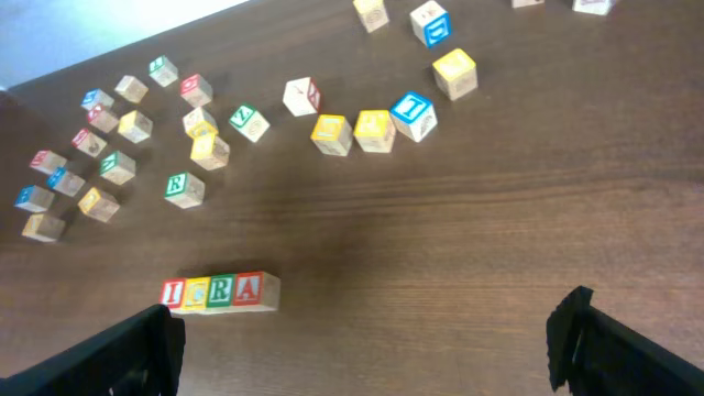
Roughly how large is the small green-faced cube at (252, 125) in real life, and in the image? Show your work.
Real size ≈ 4.1 cm
Opposite edges: (237, 110), (261, 134)
Apparent size = √((261 - 237)² + (134 - 110)²) = 34 px
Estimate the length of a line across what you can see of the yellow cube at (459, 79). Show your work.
Real size ≈ 4.3 cm
Opposite edges: (446, 55), (467, 93)
Apparent size = √((467 - 446)² + (93 - 55)²) = 43 px
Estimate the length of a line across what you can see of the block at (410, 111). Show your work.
Real size ≈ 4.2 cm
Opposite edges: (399, 100), (429, 131)
Apparent size = √((429 - 399)² + (131 - 100)²) = 43 px
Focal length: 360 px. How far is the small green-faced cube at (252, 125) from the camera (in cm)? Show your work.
Depth = focal length × real size / apparent size = 360 × 4.1 / 34 = 43.4 cm
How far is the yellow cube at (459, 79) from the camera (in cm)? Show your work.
Depth = focal length × real size / apparent size = 360 × 4.3 / 43 = 36.0 cm
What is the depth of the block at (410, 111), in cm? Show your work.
Depth = focal length × real size / apparent size = 360 × 4.2 / 43 = 35.2 cm
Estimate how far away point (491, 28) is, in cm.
39.0
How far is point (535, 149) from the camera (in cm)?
31.2
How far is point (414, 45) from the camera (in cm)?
42.1
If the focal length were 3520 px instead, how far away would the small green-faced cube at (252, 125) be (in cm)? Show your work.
Depth = focal length × real size / apparent size = 3520 × 4.1 / 34 = 424.5 cm
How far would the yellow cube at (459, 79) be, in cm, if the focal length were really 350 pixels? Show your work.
Depth = focal length × real size / apparent size = 350 × 4.3 / 43 = 35.0 cm
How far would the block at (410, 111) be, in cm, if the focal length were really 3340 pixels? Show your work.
Depth = focal length × real size / apparent size = 3340 × 4.2 / 43 = 326.2 cm
